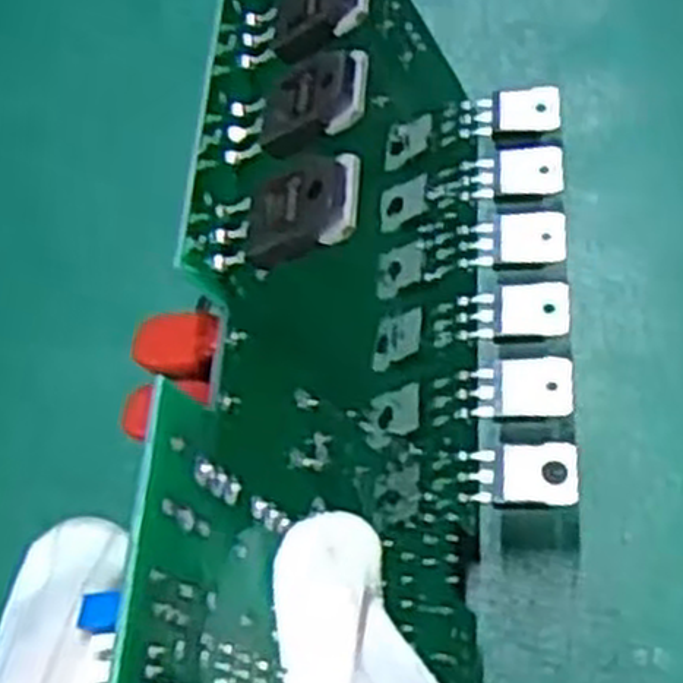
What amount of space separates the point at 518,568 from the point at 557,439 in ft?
0.124

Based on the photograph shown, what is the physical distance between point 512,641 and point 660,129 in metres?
0.154

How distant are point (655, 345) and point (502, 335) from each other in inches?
1.83

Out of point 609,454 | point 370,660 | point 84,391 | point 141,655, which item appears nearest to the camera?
point 141,655

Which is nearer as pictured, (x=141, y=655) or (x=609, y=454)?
(x=141, y=655)

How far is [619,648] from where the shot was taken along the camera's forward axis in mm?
278

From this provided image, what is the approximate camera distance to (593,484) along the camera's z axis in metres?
0.292

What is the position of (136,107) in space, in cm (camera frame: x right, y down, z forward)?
(-6.4, -7.4, 36.7)

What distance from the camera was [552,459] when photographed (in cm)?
27.2

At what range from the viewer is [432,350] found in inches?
11.76

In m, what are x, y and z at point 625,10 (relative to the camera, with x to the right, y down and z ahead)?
(0.089, -0.104, 0.349)

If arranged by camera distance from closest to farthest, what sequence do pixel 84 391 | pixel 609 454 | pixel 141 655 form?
pixel 141 655 < pixel 609 454 < pixel 84 391

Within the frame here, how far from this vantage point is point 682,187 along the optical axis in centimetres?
32.1

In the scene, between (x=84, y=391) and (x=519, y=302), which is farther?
(x=84, y=391)

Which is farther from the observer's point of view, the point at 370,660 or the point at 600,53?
the point at 600,53

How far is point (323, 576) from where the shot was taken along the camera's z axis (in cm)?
19.0

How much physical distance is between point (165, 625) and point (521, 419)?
0.448 feet

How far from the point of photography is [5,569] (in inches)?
12.13

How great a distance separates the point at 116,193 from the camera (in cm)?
35.3

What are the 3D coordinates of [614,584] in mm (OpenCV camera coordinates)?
(69, 62, 283)

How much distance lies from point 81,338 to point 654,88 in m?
0.184

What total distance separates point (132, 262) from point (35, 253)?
0.030 meters

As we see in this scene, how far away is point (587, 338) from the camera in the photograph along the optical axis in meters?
0.310
